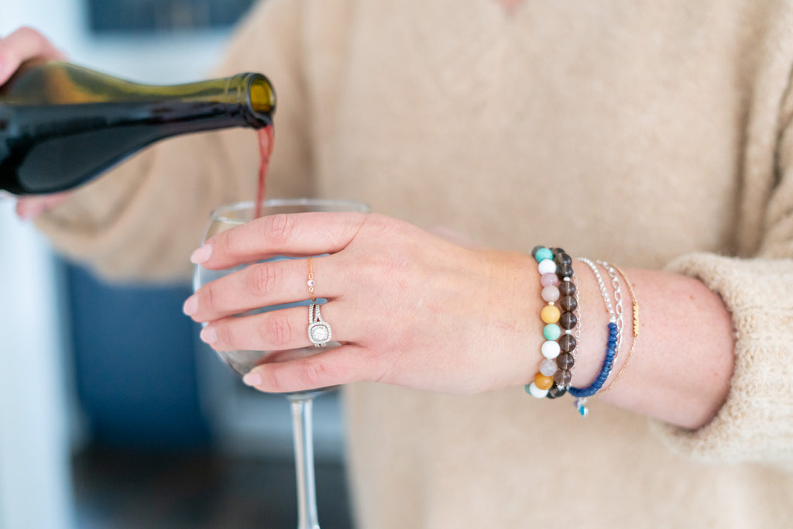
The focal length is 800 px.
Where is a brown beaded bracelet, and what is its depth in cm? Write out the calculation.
Position in the image: (556, 322)
Endpoints: (554, 396), (557, 249)
Span in pixels = √((557 − 554)² + (396 − 249)²) = 147 px
True span ≈ 6.4 cm
Depth = focal length × true span / span in pixels = 800 × 6.4 / 147 = 34.8 cm
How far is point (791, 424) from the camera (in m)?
0.36
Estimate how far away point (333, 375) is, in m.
0.33
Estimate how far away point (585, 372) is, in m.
0.36
